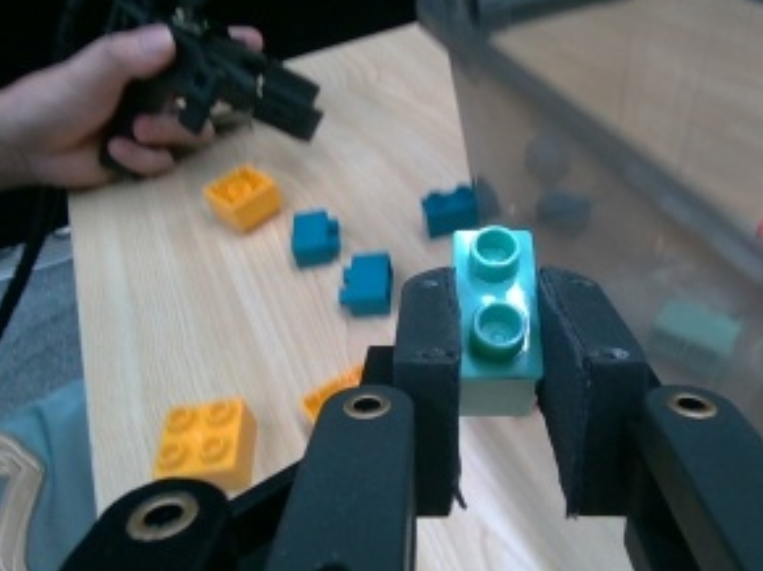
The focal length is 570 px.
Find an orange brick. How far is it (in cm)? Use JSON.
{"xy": [205, 451], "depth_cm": 21.4}
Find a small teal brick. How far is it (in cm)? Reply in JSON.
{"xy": [494, 336], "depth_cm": 9.5}
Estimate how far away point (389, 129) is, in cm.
41.2
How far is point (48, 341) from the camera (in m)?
1.19
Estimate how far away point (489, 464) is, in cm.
22.3
